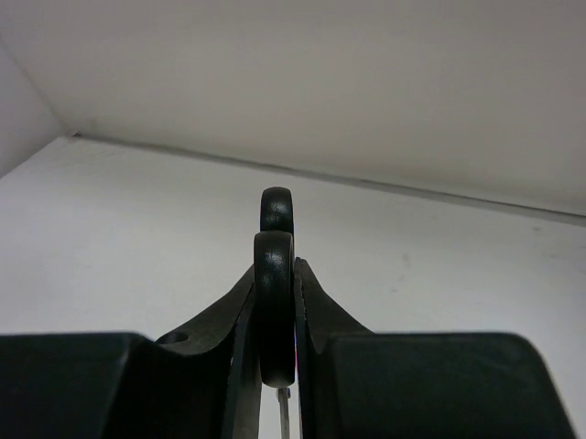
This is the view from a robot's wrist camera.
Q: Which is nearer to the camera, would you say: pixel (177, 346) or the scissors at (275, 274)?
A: pixel (177, 346)
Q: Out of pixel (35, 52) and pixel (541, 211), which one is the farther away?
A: pixel (35, 52)
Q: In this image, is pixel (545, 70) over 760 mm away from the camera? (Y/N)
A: N
